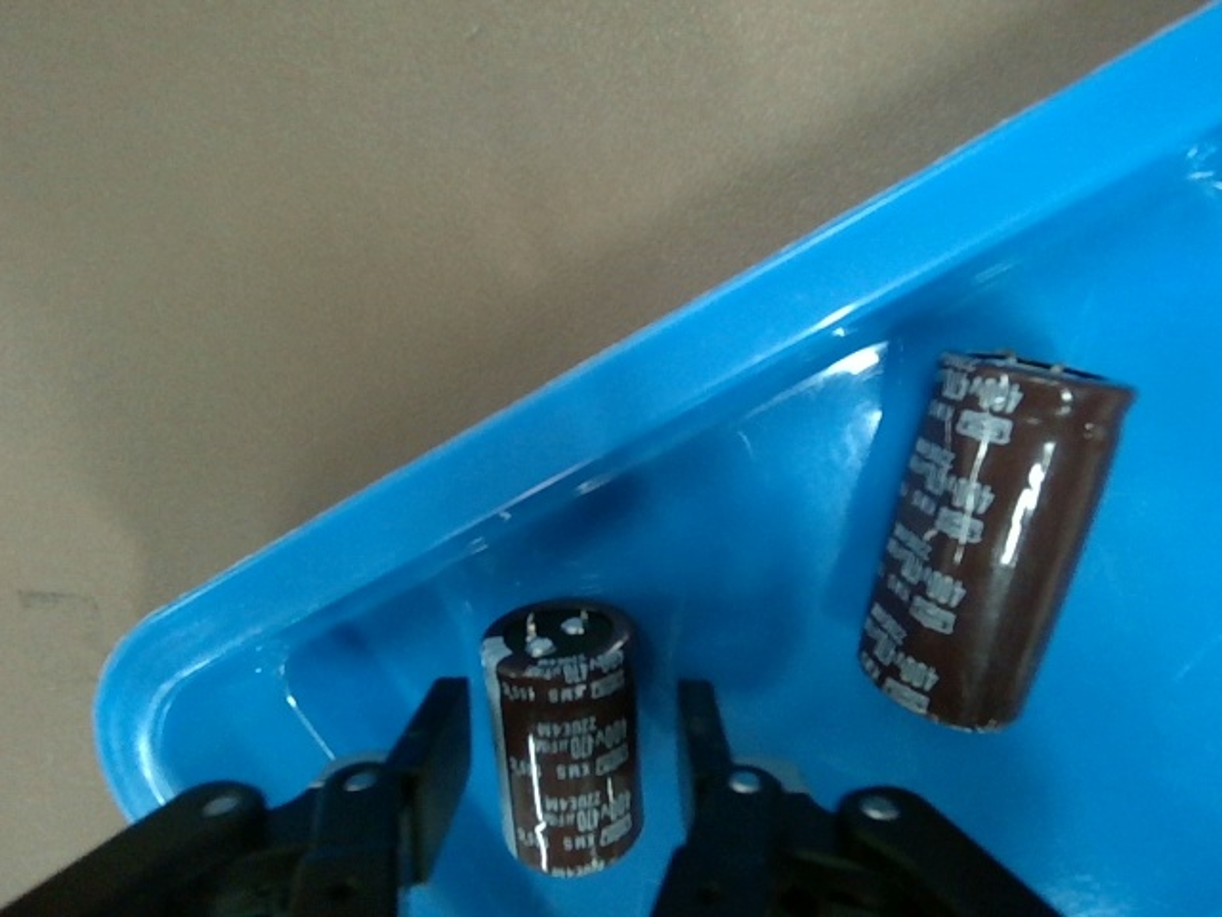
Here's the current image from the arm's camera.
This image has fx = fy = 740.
**The brown capacitor at (562, 776), length end to end?**
2.0 in

**Check whether the brown capacitor at (562, 776) measures more than 0.58 in from side to side.**
yep

**Would you say the brown capacitor at (562, 776) or the tray at (631, 411) is farther from the camera?**
the brown capacitor

**Could you tell me how far apart the brown capacitor at (562, 776) and the tray at (631, 411) really are?**
2.7 in

